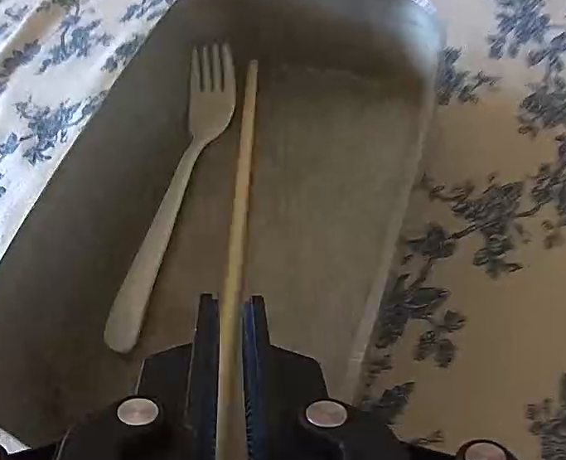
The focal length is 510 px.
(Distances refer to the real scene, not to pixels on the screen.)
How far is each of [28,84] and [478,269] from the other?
0.282 meters

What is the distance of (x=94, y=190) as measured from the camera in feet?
0.627

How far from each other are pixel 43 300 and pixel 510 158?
0.658 feet

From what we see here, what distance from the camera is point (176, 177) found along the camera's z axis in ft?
0.733

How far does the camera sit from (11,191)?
9.65 inches

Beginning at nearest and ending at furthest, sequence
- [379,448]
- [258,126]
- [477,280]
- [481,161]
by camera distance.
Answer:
[379,448] → [477,280] → [481,161] → [258,126]

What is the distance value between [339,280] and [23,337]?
120 millimetres

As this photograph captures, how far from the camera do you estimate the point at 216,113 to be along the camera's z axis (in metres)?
0.238

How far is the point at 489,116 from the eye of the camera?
8.71 inches

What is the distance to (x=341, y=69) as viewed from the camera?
0.783 feet

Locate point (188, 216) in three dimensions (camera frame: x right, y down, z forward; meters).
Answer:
(-0.040, -0.006, 0.216)

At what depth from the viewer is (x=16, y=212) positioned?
237 millimetres

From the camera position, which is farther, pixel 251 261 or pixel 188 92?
pixel 188 92

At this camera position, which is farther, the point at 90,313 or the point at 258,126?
the point at 258,126

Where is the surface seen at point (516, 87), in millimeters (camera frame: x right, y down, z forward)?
(117, -67, 227)

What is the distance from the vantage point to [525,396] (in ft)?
0.523

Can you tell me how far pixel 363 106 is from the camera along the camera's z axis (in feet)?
0.760

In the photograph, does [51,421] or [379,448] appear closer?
[379,448]

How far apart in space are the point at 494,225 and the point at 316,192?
75 millimetres

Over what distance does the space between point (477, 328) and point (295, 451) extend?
12.0 centimetres

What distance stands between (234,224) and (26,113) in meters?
0.165

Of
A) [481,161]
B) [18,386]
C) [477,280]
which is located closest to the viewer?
[18,386]

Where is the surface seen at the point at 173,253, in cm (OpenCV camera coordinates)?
(-4.5, 1.0, 20.8)
